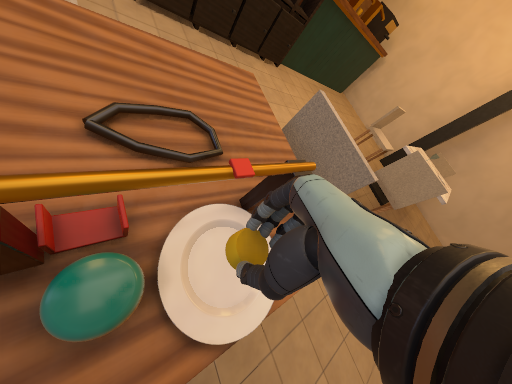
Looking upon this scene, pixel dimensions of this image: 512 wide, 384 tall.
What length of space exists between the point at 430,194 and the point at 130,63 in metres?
2.476

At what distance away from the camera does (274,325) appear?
45.75 inches

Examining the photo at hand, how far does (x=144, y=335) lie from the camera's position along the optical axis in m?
0.270

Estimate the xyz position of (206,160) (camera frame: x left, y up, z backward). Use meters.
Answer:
(0.129, 0.082, -0.474)

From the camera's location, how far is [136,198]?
343mm

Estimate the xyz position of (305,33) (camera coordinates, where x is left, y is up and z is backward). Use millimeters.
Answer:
(-812, 2602, -2975)

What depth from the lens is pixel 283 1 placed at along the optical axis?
92.47 inches

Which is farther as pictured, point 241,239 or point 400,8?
point 400,8

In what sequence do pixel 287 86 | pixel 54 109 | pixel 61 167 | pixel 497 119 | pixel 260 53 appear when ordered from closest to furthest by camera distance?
1. pixel 61 167
2. pixel 54 109
3. pixel 260 53
4. pixel 287 86
5. pixel 497 119

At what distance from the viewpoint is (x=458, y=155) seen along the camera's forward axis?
3690 mm

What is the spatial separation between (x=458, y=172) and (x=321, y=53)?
3.682 m

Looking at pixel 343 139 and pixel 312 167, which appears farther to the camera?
pixel 343 139

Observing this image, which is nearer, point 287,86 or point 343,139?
point 343,139

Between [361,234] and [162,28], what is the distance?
8.657ft

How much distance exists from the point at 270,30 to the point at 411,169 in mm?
2535

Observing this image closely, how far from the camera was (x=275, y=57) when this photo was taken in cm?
291.6

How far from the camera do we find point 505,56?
3.138 metres

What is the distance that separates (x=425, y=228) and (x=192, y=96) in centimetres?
519.7

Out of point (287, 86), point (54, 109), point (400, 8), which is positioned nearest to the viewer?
point (54, 109)

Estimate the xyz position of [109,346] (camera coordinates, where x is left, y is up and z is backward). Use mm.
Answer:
(199, -210, -246)

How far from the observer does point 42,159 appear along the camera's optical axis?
0.958ft

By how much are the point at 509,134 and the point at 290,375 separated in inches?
205.92

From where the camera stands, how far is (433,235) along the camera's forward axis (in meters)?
3.997
